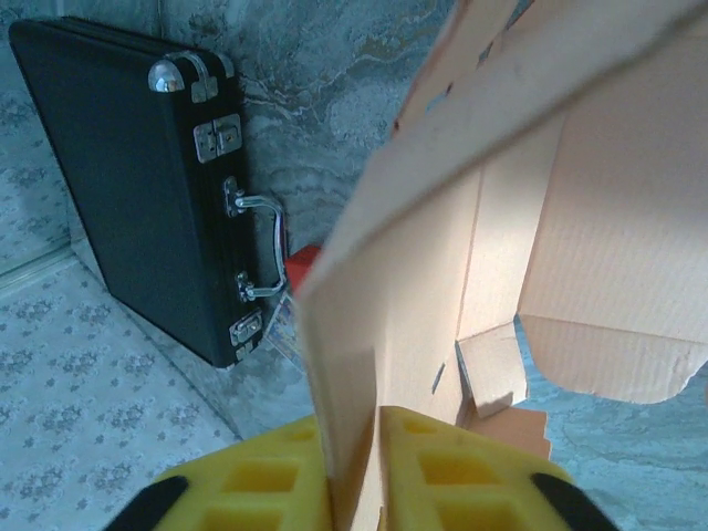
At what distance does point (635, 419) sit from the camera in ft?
0.875

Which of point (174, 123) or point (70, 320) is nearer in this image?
point (174, 123)

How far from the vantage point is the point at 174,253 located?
0.363 meters

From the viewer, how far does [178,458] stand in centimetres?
68.5

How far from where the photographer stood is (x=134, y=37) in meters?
0.320

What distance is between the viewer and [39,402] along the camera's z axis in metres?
0.638

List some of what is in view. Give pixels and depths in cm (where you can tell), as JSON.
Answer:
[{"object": "black case", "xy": [122, 166], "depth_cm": 34.1}, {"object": "box wall", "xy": [420, 277]}]

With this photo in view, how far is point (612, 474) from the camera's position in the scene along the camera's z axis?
0.298 m

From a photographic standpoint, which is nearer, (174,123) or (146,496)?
(146,496)

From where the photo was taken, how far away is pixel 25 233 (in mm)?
663

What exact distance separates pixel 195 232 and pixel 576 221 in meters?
0.264

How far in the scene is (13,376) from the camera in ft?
2.096

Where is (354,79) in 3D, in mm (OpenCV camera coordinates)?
(-1, -113, 261)

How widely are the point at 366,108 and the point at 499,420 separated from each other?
0.642 feet

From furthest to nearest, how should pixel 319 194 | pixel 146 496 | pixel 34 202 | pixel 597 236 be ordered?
pixel 34 202
pixel 319 194
pixel 597 236
pixel 146 496

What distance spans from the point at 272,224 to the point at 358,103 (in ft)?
0.475

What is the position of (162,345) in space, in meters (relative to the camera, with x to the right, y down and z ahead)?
(-0.319, 0.131, 0.710)

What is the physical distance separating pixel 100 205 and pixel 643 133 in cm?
42.4
